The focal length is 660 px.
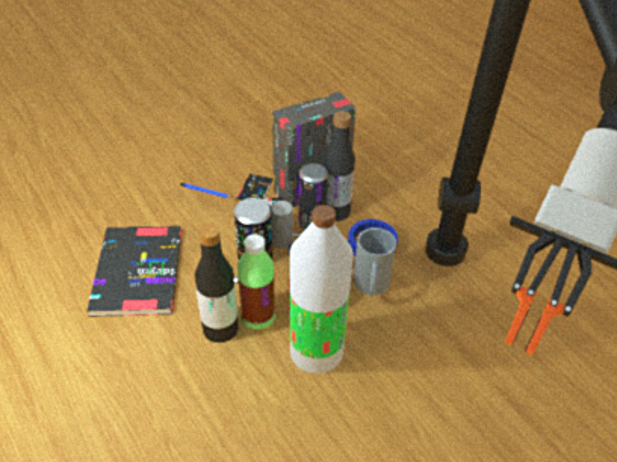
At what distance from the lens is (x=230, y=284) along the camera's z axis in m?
1.016

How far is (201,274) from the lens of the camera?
3.267ft

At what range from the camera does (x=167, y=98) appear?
160.7 centimetres

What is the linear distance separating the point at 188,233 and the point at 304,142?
0.931 feet

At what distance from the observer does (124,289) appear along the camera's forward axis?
1156mm

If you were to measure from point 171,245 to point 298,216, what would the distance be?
25.5 centimetres

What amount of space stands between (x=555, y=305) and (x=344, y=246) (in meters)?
0.323

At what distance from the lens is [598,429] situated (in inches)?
39.03

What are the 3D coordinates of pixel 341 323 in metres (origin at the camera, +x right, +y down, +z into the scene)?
(0.049, 0.140, 0.992)

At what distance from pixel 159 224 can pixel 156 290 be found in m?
0.185

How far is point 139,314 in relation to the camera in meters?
1.135

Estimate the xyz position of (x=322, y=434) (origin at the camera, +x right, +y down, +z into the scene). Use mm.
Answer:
(21, 304, 981)

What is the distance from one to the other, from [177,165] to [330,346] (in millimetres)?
608

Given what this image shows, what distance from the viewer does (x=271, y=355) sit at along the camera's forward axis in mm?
1080

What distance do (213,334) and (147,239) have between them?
26.7 cm

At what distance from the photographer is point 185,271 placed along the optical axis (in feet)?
3.970

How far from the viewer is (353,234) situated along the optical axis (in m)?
1.253

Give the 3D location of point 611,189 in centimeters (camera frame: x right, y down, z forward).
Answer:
(31.0, -4.3, 66.1)
